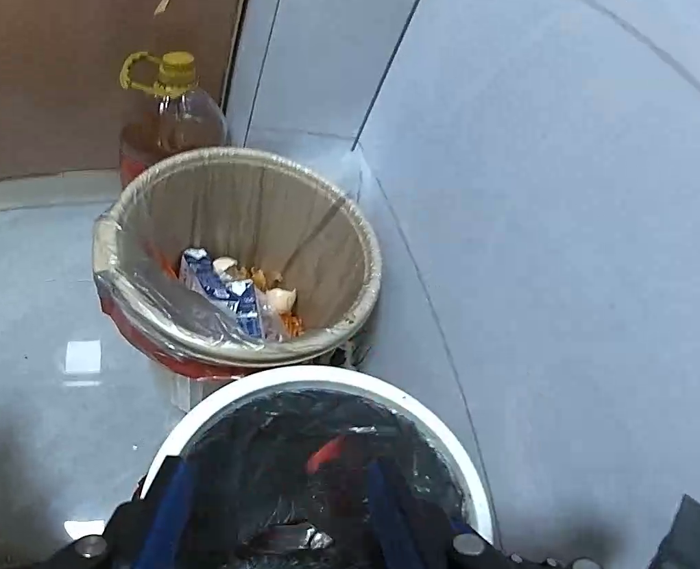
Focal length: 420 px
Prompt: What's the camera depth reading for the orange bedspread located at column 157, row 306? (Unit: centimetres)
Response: not in frame

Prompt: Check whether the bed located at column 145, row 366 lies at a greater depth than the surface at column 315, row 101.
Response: bed not visible

